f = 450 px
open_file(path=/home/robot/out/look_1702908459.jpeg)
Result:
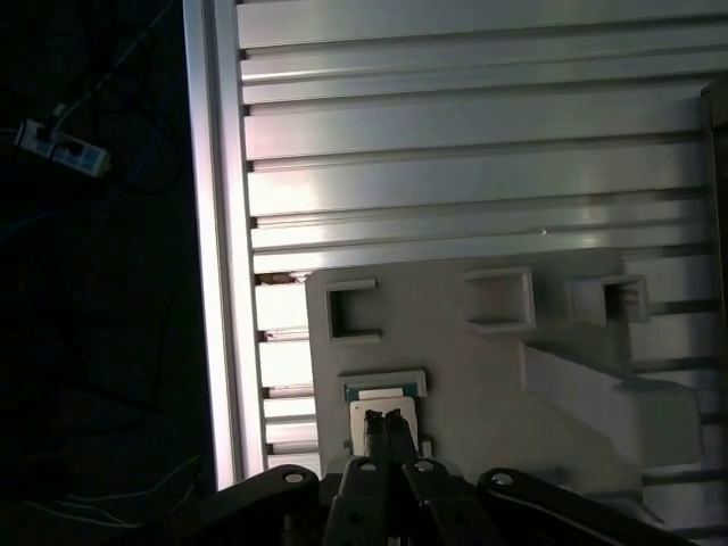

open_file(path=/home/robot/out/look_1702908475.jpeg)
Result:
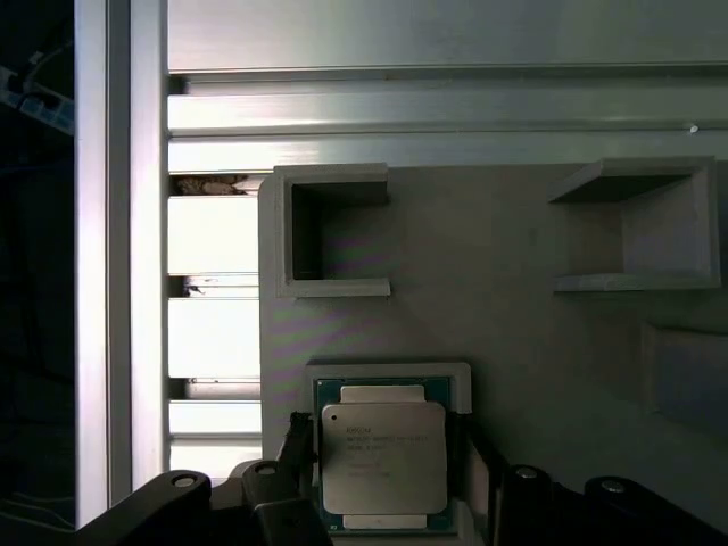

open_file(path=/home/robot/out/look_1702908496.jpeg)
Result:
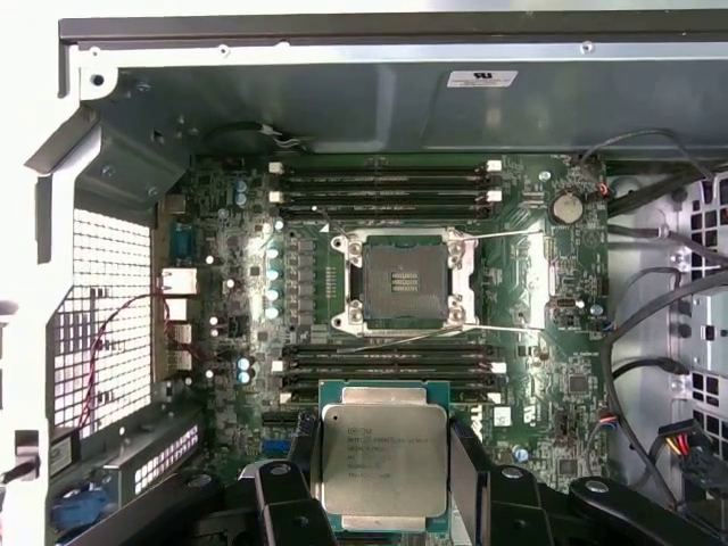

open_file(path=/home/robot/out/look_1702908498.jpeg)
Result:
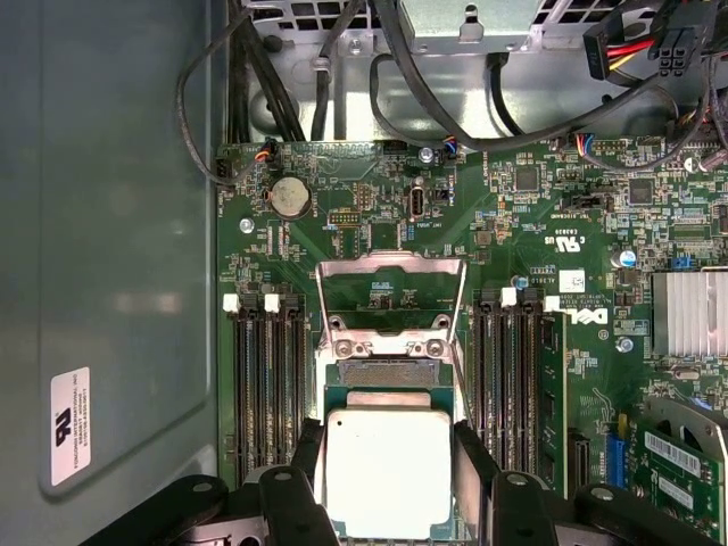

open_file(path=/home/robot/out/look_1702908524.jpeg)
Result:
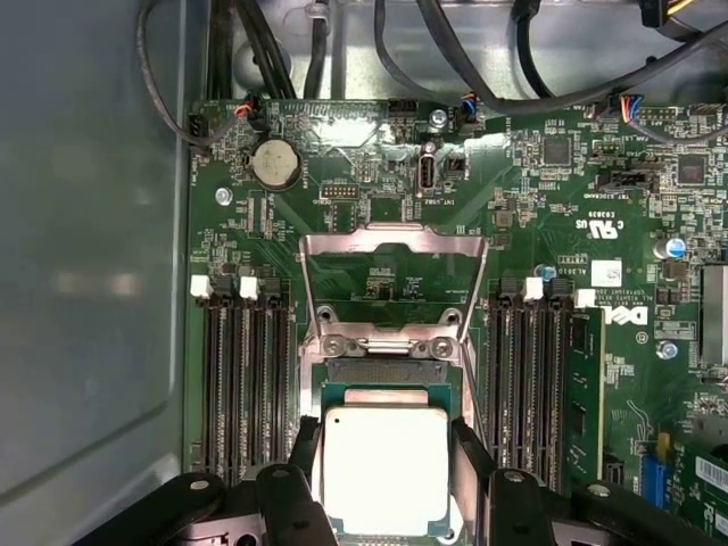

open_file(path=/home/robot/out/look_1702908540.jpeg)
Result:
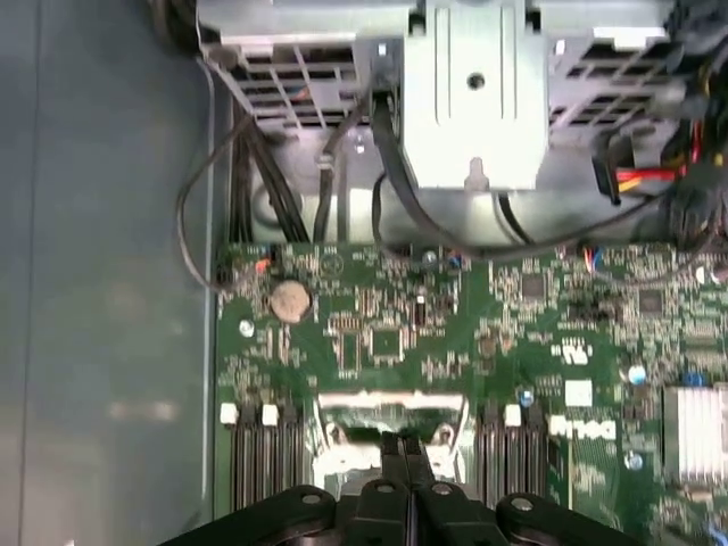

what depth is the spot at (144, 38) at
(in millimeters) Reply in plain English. Along the camera's viewing axis, the spot at (144, 38) is 174mm out.
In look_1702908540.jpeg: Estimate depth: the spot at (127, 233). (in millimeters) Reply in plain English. The spot at (127, 233) lies at roughly 164mm from the camera.
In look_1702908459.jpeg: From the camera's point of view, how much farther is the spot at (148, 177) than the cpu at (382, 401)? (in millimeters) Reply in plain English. The front-to-back separation from the cpu at (382, 401) back to the spot at (148, 177) is 859mm.
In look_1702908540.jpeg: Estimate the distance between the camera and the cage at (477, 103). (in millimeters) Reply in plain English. The cage at (477, 103) lies at roughly 152mm from the camera.
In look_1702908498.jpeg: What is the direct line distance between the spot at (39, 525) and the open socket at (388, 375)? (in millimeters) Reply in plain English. A string stretched from the spot at (39, 525) to the open socket at (388, 375) would measure 106mm.
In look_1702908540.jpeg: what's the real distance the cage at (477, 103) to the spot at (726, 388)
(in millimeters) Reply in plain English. Between the cage at (477, 103) and the spot at (726, 388), the distance is 191mm.
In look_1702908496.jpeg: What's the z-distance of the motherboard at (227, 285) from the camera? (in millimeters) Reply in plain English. The motherboard at (227, 285) sits 316mm from the camera.
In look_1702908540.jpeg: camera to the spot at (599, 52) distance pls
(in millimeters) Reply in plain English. The spot at (599, 52) sits 166mm from the camera.
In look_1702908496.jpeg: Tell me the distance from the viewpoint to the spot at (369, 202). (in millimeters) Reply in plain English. Along the camera's viewing axis, the spot at (369, 202) is 317mm out.
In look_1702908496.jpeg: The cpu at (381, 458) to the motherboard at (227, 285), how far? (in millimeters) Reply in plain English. The motherboard at (227, 285) lies at a distance from the cpu at (381, 458) of about 201mm.
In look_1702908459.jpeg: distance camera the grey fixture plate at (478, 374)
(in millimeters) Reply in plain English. From where the picture was taken, the grey fixture plate at (478, 374) is about 307mm away.
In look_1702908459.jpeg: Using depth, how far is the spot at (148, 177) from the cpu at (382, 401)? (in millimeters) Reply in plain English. In the real scene, the spot at (148, 177) and the cpu at (382, 401) are separated by 1083mm, point to point.
